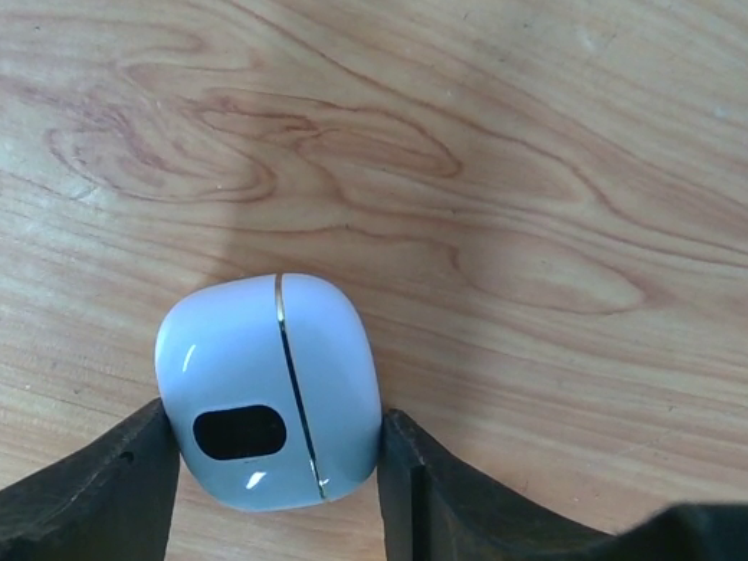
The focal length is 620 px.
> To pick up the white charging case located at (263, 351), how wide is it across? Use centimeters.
roughly 4.5cm
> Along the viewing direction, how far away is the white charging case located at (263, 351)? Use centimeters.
About 12.3cm from the camera.
